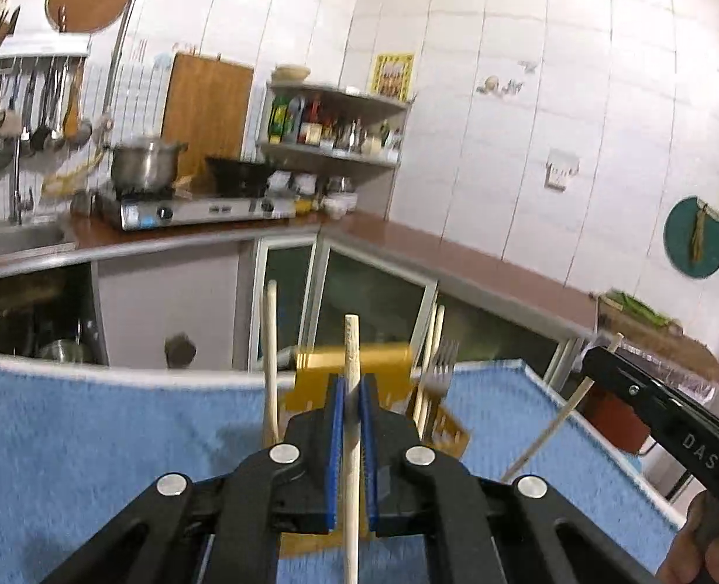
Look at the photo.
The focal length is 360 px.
(1) The gas stove @ x=188, y=208 or the blue towel @ x=59, y=451: which one is farther away from the camera?
Solution: the gas stove
(2) Tell me how far into the scene the metal fork @ x=443, y=369 sits, measured from the camera. Report lengths in m. Round it.
Solution: 0.3 metres
(3) Which is the more faraway one, the spice shelf @ x=340, y=123 or the surface at x=557, y=228?
Solution: the spice shelf @ x=340, y=123
(4) Depth estimate for the surface at x=591, y=162, please. Report lengths in m. Round it.
Solution: 1.3 metres
